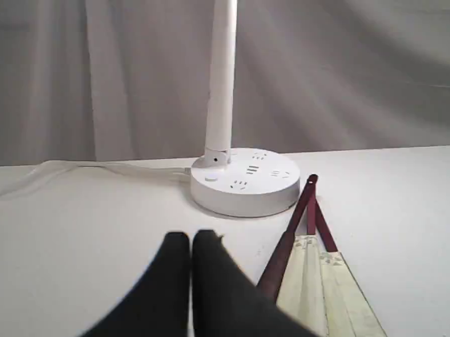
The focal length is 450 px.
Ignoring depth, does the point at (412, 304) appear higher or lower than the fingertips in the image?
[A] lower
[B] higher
A
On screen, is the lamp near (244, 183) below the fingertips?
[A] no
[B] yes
A
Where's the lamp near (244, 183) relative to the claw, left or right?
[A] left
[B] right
B
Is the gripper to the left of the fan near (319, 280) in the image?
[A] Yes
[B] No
A
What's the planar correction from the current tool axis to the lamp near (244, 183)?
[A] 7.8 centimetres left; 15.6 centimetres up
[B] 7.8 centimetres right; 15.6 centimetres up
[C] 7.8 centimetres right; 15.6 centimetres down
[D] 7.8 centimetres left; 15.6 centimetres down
C
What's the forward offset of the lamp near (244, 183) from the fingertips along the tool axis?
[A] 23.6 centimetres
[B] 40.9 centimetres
B
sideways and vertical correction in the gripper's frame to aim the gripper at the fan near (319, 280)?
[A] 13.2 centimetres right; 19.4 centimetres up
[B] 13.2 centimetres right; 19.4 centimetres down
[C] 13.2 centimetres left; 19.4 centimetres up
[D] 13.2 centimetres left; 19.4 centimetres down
B
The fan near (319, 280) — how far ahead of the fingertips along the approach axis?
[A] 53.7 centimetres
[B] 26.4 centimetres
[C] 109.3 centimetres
B
